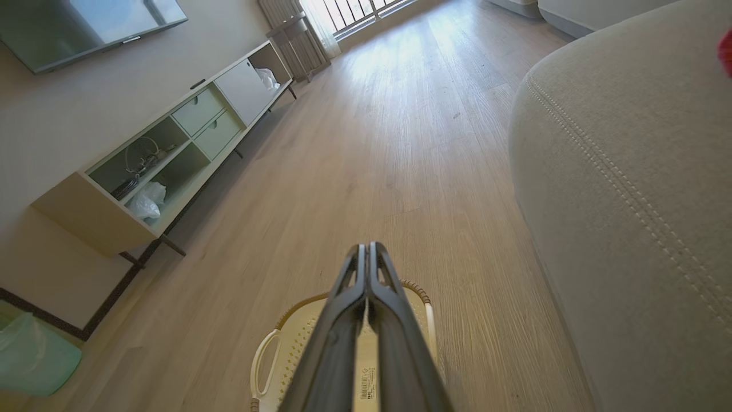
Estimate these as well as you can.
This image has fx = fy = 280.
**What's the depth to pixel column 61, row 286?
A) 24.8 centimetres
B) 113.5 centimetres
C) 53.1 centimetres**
B

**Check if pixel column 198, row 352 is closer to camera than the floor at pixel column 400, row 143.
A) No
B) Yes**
B

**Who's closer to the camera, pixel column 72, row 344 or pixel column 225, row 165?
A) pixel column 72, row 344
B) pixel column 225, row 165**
A

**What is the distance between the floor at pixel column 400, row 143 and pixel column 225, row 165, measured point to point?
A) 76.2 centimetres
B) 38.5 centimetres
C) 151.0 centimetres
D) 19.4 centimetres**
C

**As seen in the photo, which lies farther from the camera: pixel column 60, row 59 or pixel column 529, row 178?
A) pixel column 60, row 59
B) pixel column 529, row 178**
A

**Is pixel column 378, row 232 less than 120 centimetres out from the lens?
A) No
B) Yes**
B

